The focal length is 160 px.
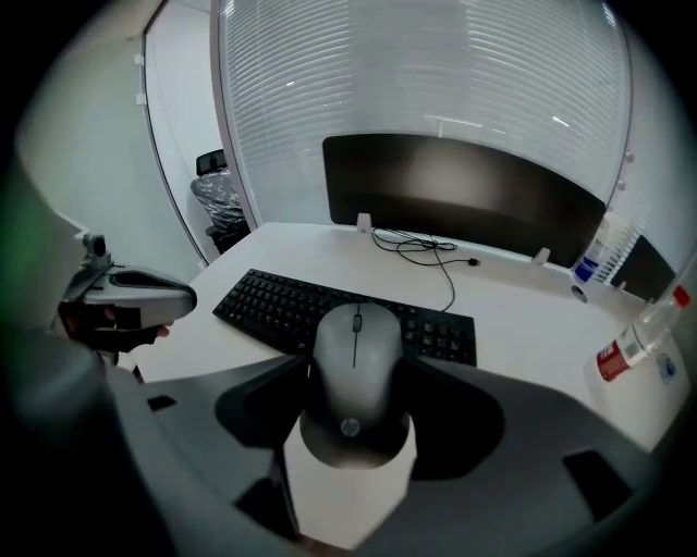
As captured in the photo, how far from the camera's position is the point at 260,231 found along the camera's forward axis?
0.537 m

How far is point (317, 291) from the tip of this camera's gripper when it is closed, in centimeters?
18.2

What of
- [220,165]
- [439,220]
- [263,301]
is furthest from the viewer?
[220,165]

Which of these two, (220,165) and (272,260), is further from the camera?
(220,165)

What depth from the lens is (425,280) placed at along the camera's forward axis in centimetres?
31.5

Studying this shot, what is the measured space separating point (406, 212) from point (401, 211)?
0.047ft

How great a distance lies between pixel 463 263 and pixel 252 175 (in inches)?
29.43

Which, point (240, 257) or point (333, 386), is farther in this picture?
point (240, 257)

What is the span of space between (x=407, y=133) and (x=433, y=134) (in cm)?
6.0

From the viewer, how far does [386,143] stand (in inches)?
11.77

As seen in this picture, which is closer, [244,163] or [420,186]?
[420,186]

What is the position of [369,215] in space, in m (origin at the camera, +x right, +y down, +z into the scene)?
(0.046, -0.169, 0.432)

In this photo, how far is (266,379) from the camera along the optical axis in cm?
5.6

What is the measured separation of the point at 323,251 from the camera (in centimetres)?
40.7

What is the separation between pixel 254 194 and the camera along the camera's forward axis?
555 millimetres

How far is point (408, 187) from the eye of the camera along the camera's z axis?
0.350 meters

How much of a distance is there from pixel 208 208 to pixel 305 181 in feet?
4.075

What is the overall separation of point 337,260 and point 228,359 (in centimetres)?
28.9

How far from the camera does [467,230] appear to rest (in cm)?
36.3

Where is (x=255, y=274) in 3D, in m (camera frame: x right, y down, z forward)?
(-0.211, -0.006, 0.324)

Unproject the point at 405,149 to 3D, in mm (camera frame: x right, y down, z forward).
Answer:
(115, -280, 296)

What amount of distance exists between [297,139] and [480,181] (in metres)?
0.491

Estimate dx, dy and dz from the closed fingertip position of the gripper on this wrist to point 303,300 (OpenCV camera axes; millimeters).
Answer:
(-75, -14, 158)

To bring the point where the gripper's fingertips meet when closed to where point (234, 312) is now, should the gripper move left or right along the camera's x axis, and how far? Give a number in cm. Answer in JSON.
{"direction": "left", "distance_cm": 20.4}

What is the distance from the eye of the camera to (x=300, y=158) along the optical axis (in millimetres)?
415

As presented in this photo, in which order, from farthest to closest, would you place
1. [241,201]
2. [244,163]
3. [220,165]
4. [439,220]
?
[220,165], [241,201], [244,163], [439,220]

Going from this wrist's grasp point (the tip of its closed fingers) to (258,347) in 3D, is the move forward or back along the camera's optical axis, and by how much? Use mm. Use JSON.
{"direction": "forward", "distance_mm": 118}
